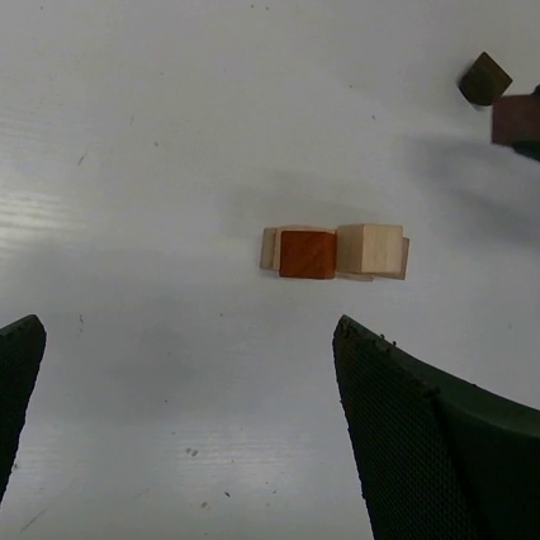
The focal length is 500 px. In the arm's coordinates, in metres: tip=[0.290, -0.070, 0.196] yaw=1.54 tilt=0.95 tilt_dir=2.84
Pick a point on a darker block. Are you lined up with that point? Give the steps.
Darker block: pixel (486, 81)
Spot straight below the gripper: (97, 296)
Error right in the picture ~ 0.308 m
Error up in the picture ~ 0.176 m
Picture right, in the arm's axes = (cos(yaw), sin(yaw)) = (cos(1.54), sin(1.54)) = (0.031, 1.000)
Picture up, in the arm's axes = (-sin(yaw), cos(yaw)) = (-1.000, 0.031)
Move = error right * picture right + error up * picture up = 0.308 * (0.031, 1.000) + 0.176 * (-1.000, 0.031) = (-0.166, 0.313) m
Target = tip + move = (0.290, -0.070) + (-0.166, 0.313) = (0.124, 0.243) m
Length of the move = sqrt((-0.166)**2 + 0.313**2) = 0.354 m
Lined up (within 0.02 m)? 0.354 >= 0.02, so no
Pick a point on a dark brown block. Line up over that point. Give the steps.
Dark brown block: pixel (308, 250)
Spot straight below the gripper: (97, 296)
Error right in the picture ~ 0.119 m
Error up in the picture ~ 0.031 m
Picture right, in the arm's axes = (cos(yaw), sin(yaw)) = (cos(1.54), sin(1.54)) = (0.031, 1.000)
Picture up, in the arm's axes = (-sin(yaw), cos(yaw)) = (-1.000, 0.031)
Move = error right * picture right + error up * picture up = 0.119 * (0.031, 1.000) + 0.031 * (-1.000, 0.031) = (-0.027, 0.120) m
Target = tip + move = (0.290, -0.070) + (-0.027, 0.120) = (0.263, 0.050) m
Length of the move = sqrt((-0.027)**2 + 0.120**2) = 0.123 m
Lined up before the move (within 0.02 m)? 0.123 >= 0.02, so no
